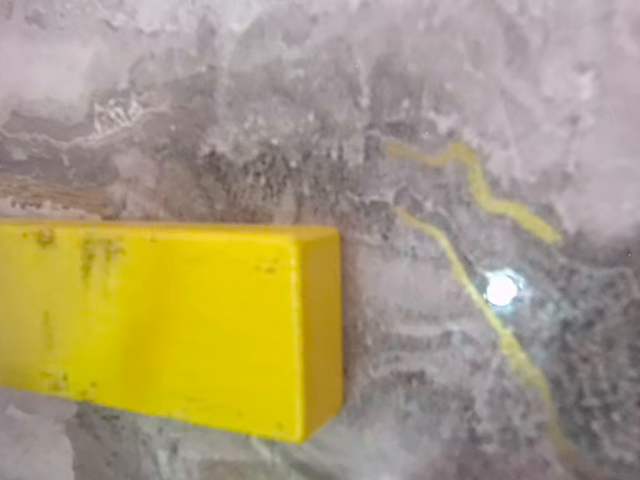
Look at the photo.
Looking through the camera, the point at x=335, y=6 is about 3.6 in away.
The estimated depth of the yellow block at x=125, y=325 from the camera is 3.8 in.
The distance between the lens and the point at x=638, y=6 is 2.8 in.
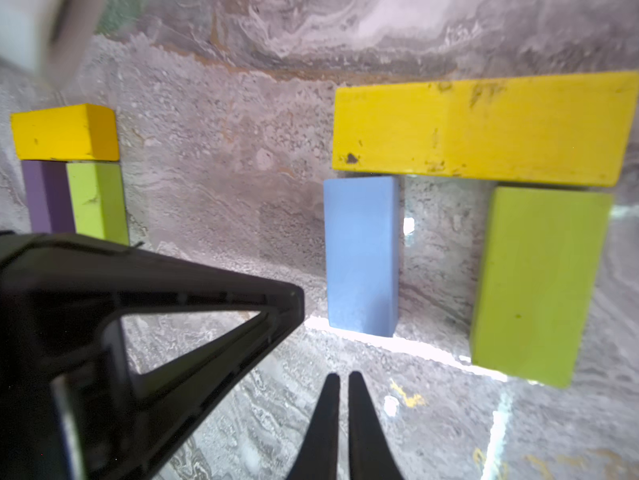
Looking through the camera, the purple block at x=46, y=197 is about 8.0 in away.
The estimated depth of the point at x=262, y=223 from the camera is 5.7 in.
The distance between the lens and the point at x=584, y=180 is 2.8 in.
